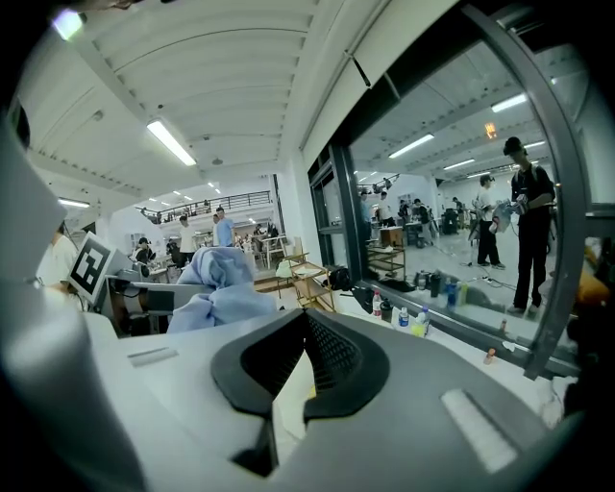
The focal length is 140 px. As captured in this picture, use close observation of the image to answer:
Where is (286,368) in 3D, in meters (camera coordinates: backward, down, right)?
(-0.080, 0.086, -0.013)

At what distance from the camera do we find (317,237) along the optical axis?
244.7cm

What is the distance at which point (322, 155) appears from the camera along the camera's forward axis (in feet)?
6.25

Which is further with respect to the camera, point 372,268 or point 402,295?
point 372,268

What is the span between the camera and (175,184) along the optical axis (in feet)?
8.70

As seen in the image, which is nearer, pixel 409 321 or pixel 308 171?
pixel 409 321

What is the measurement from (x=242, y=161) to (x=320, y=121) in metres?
2.17

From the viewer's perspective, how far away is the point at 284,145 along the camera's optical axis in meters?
2.37

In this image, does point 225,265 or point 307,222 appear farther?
point 307,222

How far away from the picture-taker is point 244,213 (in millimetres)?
4282

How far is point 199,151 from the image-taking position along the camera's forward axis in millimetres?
2023

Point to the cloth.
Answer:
(216, 289)

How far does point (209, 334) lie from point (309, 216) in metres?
2.38

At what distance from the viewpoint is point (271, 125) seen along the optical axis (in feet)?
6.31

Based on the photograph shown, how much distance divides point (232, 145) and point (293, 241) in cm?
237.6

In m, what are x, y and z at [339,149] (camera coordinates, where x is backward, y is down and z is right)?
(-1.480, -1.070, 0.392)

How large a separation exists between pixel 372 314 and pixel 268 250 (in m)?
2.95

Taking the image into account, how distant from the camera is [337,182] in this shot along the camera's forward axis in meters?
1.51
